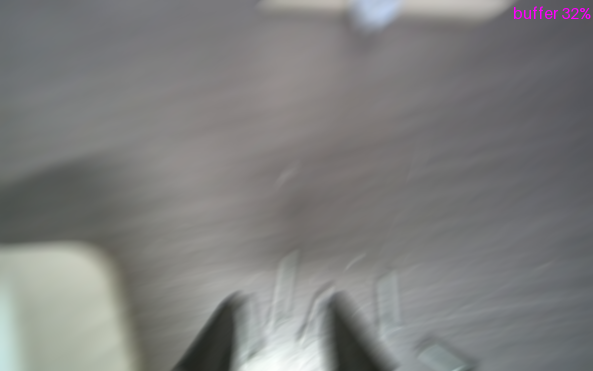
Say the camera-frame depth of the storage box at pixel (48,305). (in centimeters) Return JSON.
{"value_cm": 15.3}
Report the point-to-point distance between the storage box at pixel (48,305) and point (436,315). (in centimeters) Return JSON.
{"value_cm": 27.6}
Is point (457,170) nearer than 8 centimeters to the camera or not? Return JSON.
{"value": false}
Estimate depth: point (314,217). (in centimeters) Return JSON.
{"value_cm": 14.9}
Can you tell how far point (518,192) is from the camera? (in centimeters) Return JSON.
{"value_cm": 14.1}
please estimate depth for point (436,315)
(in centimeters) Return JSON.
{"value_cm": 13.6}
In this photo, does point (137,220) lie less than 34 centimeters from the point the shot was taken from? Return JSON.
{"value": true}
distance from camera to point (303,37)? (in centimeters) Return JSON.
{"value_cm": 16.4}
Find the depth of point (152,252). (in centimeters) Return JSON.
{"value_cm": 15.3}
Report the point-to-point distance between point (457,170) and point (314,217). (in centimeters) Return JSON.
{"value_cm": 10.4}
